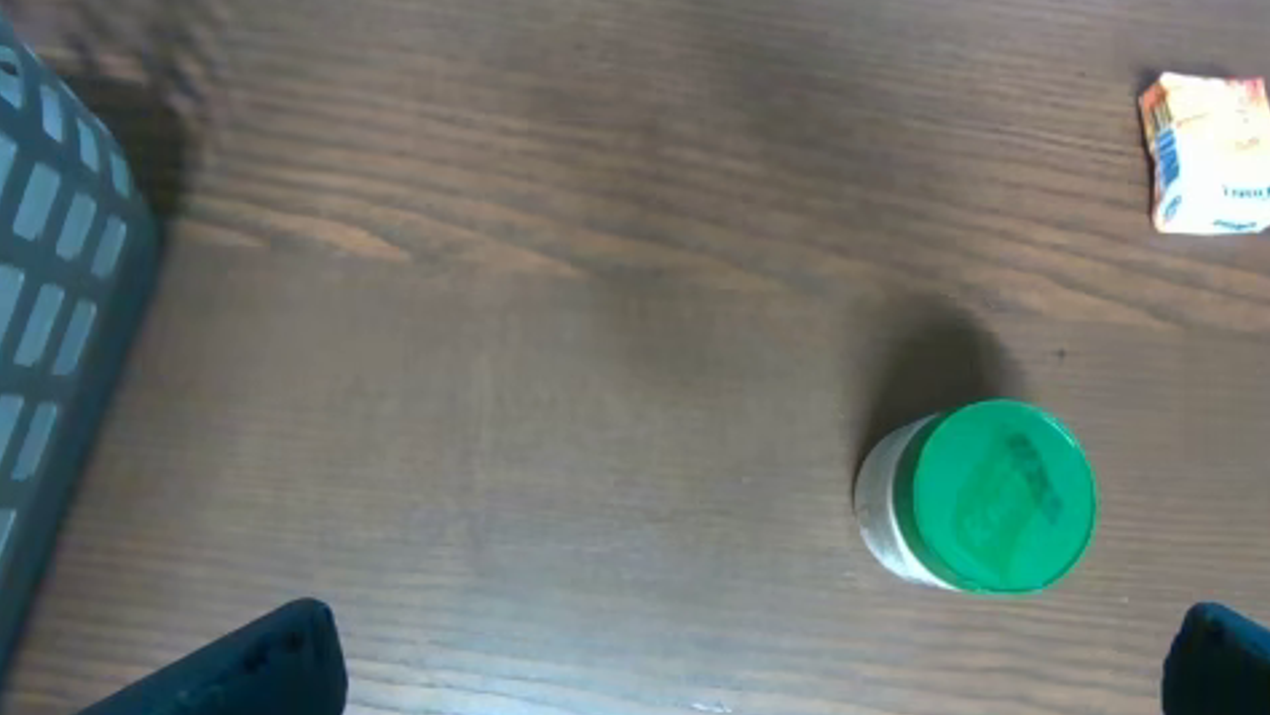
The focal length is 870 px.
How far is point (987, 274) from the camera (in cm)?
40.2
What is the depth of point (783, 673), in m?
0.355
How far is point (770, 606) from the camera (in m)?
0.359
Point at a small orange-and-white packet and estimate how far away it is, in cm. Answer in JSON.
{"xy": [1220, 178], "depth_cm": 39.3}
